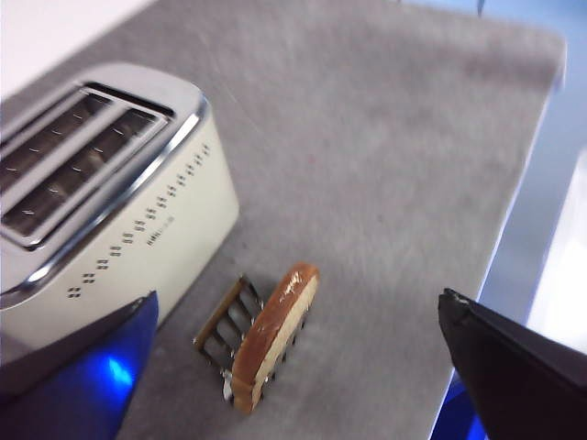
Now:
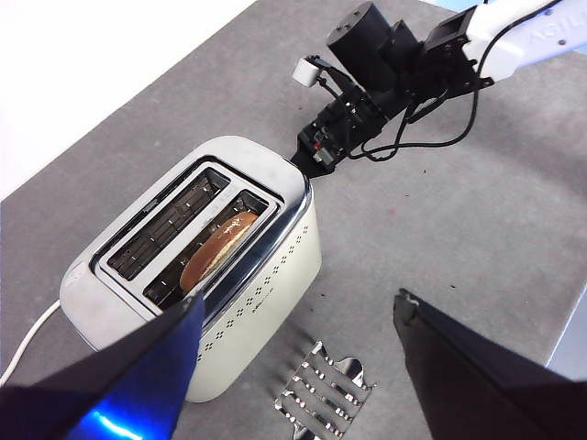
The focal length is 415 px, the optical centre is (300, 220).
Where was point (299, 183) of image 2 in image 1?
[194, 96]
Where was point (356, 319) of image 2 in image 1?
[282, 265]
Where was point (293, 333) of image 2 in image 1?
[213, 288]
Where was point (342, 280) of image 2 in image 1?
[265, 229]
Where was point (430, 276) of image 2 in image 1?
[357, 213]
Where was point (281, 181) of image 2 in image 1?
[171, 97]
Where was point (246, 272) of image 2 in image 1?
[129, 184]
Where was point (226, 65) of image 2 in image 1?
[130, 46]
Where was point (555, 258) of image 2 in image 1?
[478, 180]
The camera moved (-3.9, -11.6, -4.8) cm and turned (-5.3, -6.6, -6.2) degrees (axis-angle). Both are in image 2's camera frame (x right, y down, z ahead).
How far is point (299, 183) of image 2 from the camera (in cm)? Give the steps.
Same point in image 1: (194, 96)
Lens distortion: small
With the camera's turn undone = (194, 96) rotated by (5.3, 6.6, 6.2) degrees = (257, 48)
Shift in y = 48 - 183 = -135 px
Pixels from centre = 48 - 220 = -172 px
Depth = (focal length × move down - pixels from centre × move ahead) / shift = (415 × (-11.6) - (-172) × (-4.8)) / (-135) = (-4814 - 825.6) / (-135) = -5639.6 / (-135) = 41.8 cm
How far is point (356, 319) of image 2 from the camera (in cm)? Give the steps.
Same point in image 1: (282, 265)
Lens distortion: small
With the camera's turn undone = (282, 265) rotated by (5.3, 6.6, 6.2) degrees = (327, 227)
Shift in y = 227 - 319 = -92 px
Pixels from centre = 227 - 220 = 7 px
Depth = (focal length × move down - pixels from centre × move ahead) / shift = (415 × (-11.6) - 7 × (-4.8)) / (-92) = (-4814 - (-33.6)) / (-92) = -4780.4 / (-92) = 52.0 cm
